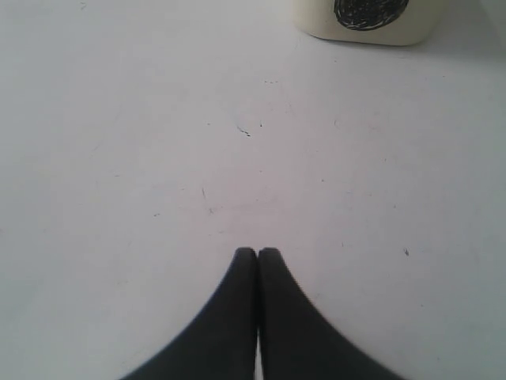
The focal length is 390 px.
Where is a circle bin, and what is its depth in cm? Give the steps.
Location: (368, 19)
Opposite edges: (295, 22), (436, 22)
Size in pixels = 436 - 295 = 141 px
True size: about 14.0 cm
Distance = focal length * true size / size in pixels = 390 * 14.0 / 141 = 38.7 cm
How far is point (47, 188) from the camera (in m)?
0.26
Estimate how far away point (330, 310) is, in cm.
22.0
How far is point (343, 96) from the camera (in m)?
0.35
